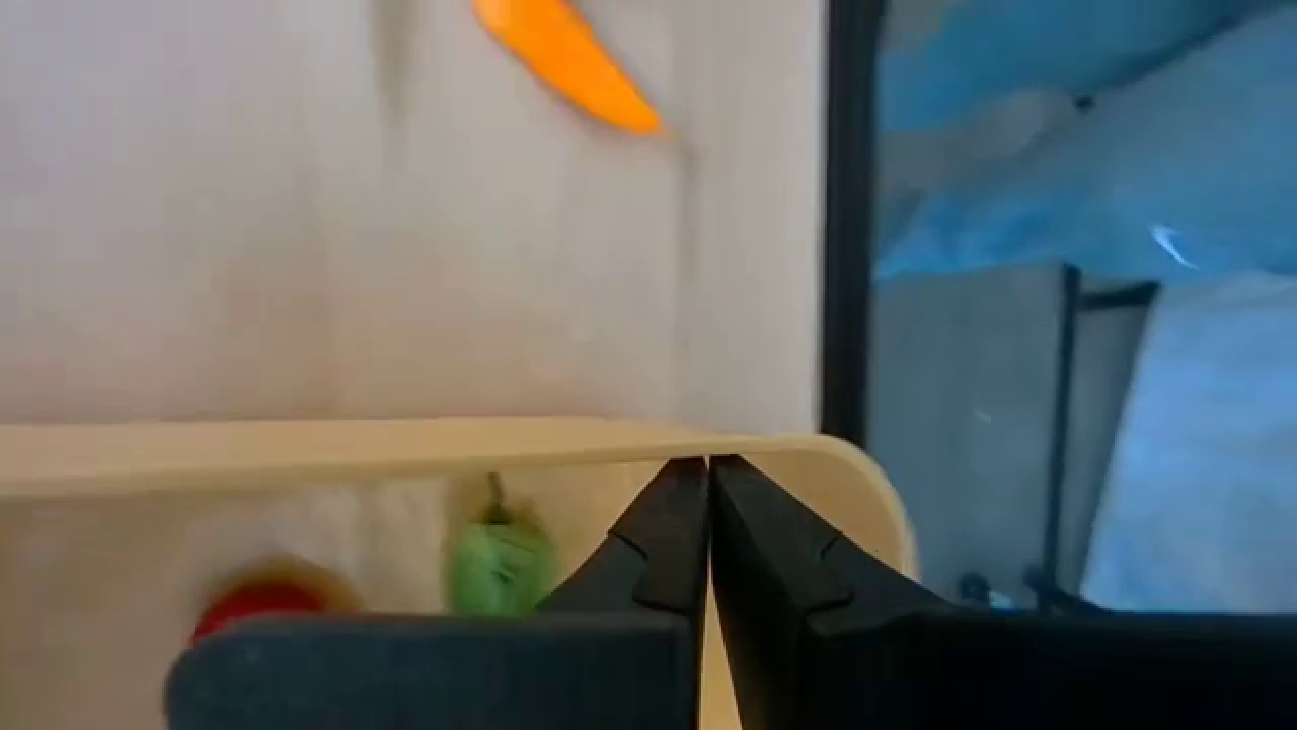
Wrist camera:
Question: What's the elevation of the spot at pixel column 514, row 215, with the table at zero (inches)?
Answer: It's 0.0 inches up.

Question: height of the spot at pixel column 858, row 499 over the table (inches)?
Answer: Its height is 3.0 inches.

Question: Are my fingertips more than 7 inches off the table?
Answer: no

